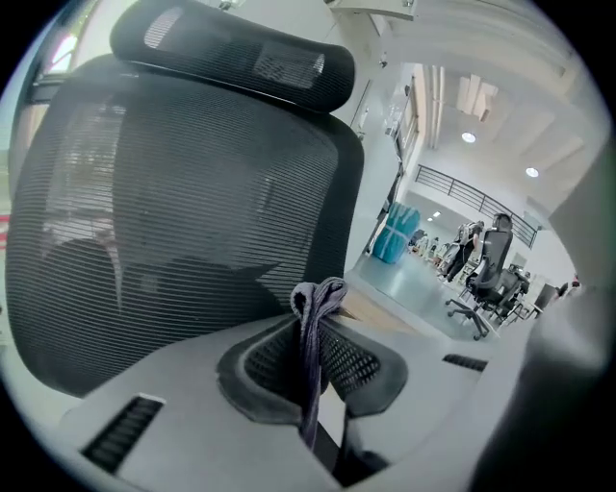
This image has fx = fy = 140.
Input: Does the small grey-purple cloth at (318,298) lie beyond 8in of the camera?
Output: No.
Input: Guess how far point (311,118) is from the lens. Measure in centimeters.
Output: 18.4cm.
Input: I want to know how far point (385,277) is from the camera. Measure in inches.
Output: 62.7in.
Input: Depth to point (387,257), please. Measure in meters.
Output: 2.179m.
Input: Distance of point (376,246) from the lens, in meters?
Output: 2.257m.
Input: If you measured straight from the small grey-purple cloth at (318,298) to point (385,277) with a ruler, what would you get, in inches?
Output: 70.4in.
